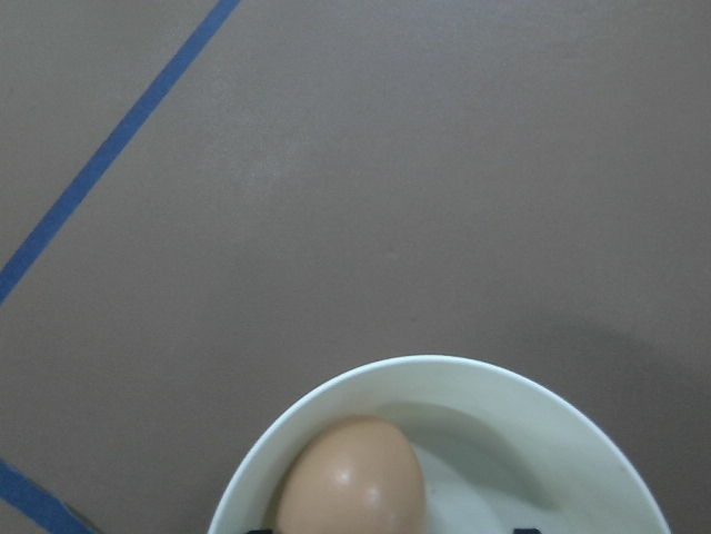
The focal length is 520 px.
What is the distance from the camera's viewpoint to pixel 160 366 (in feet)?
0.636

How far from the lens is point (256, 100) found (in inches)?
9.39

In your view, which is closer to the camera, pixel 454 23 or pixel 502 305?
pixel 502 305

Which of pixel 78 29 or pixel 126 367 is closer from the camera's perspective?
pixel 126 367

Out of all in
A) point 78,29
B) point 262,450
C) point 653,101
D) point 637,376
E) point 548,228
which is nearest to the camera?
point 262,450

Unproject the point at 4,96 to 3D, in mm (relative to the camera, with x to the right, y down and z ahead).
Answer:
(-166, -82, 242)

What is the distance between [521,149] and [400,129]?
54 millimetres

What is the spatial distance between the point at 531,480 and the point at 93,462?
0.149 meters

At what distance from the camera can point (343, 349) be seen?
0.195 meters

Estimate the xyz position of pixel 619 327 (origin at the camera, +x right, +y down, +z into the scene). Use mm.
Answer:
(100, 22, 196)

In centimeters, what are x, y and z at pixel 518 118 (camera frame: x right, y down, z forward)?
(7.3, -6.8, 23.1)

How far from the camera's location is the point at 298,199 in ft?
0.718

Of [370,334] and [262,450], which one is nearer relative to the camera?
[262,450]

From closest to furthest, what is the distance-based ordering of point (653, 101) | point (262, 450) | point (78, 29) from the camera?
point (262, 450), point (653, 101), point (78, 29)

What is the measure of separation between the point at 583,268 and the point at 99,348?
0.191 meters

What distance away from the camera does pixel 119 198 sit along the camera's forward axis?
0.221 meters

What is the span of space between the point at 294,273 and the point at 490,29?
0.154m

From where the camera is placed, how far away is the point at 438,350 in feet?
0.637

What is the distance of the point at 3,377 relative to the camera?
193mm

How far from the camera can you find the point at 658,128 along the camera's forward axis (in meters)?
0.227

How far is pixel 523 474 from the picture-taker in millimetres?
164

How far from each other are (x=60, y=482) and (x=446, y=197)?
0.591 feet

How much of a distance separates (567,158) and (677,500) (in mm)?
136
